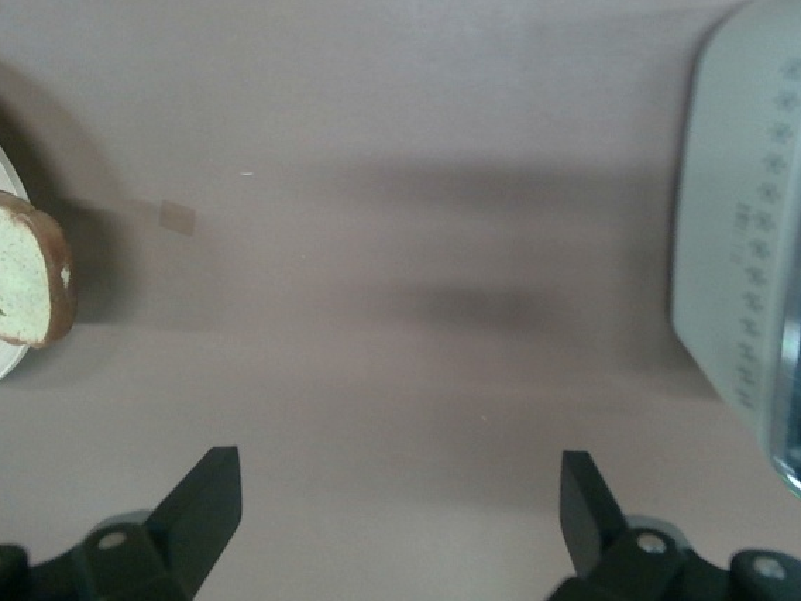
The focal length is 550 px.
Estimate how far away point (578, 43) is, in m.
0.372
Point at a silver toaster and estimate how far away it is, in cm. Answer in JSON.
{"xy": [749, 249], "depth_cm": 26.9}
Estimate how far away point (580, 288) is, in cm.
42.2
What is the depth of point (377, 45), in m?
0.386
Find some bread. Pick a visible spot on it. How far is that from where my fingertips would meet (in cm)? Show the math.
Where the fingertips would meet: at (406, 463), depth ≈ 16.4 cm
Bread: at (23, 270), depth ≈ 39.2 cm
Forward = object depth - fingertip depth = 39.2 - 16.4 = 22.8 cm
Right of the fingertips ≈ -29.4 cm
Down from the fingertips ≈ -5.6 cm
Straight-line distance = √(forward² + right² + down²) = √(22.8² + (-29.4)² + (-5.6)²) = 37.6 cm
